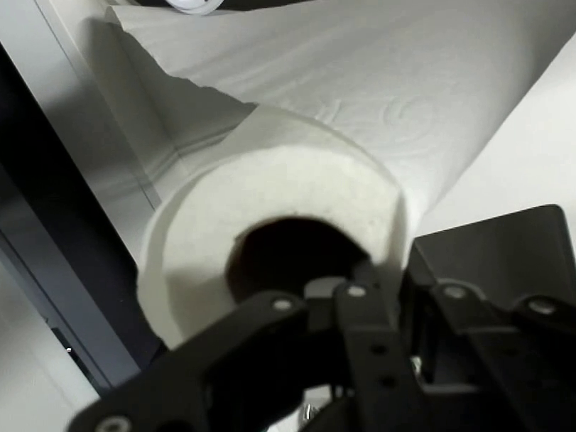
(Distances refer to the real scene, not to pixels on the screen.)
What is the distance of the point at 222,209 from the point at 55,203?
2.577 ft

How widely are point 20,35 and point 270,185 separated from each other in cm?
71.1

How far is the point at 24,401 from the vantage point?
54.4 centimetres

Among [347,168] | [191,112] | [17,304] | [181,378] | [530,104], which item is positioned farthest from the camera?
[191,112]

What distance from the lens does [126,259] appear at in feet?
2.875

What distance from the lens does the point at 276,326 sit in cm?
11.2

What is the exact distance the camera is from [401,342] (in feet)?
0.330

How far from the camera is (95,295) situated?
0.927m

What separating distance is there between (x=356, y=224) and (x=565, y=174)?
0.676m

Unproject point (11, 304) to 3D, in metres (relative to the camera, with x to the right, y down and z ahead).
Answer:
(-0.299, 0.096, 0.558)

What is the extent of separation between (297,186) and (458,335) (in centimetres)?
6.5

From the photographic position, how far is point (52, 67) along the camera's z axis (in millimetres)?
726

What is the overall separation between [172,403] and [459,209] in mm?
745

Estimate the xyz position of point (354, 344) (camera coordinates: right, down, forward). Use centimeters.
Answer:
(1.3, 2.4, 9.9)

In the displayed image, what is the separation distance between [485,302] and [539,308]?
1.2cm

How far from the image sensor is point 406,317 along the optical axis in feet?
0.478

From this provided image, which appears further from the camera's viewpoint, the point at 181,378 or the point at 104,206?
the point at 104,206

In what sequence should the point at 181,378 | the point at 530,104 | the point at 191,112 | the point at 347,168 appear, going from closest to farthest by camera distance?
the point at 181,378
the point at 347,168
the point at 530,104
the point at 191,112

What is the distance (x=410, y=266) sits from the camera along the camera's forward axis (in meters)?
0.148

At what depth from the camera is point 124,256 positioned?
2.867 feet

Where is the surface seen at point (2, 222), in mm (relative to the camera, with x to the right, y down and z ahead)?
(-493, 10, 893)

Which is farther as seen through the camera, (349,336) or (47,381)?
(47,381)

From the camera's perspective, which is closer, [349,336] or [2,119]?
[349,336]
